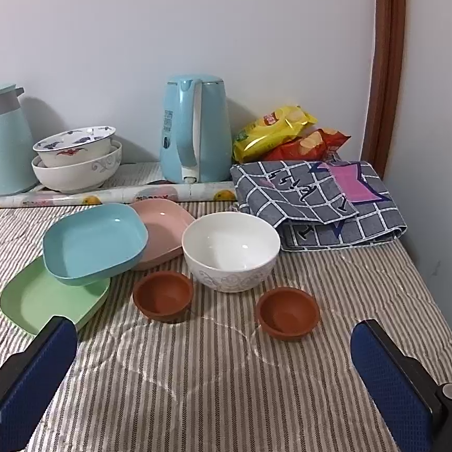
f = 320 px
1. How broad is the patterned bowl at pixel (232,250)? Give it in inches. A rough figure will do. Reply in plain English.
The width of the patterned bowl at pixel (232,250) is 5 in.
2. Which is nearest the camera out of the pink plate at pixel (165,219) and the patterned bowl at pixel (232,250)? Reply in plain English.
Between the pink plate at pixel (165,219) and the patterned bowl at pixel (232,250), the one more in the foreground is the patterned bowl.
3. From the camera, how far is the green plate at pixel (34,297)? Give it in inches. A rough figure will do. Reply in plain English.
The depth of the green plate at pixel (34,297) is 15 in.
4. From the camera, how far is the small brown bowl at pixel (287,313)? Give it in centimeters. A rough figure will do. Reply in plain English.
In camera coordinates, the small brown bowl at pixel (287,313) has a depth of 37 cm.
